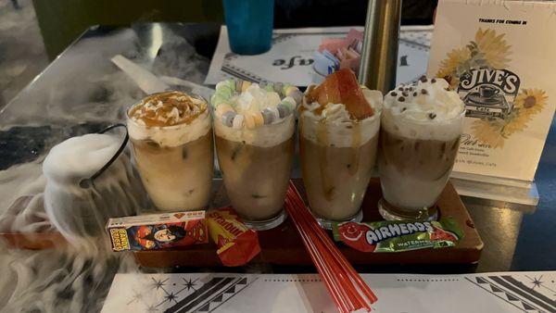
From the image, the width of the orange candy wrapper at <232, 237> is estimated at 2.8 cm.
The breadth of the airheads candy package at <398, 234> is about 2.2 cm.
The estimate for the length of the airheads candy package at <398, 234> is 9.2 cm.
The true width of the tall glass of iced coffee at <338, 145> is 5.3 cm.
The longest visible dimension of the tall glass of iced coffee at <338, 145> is 11.1 cm.
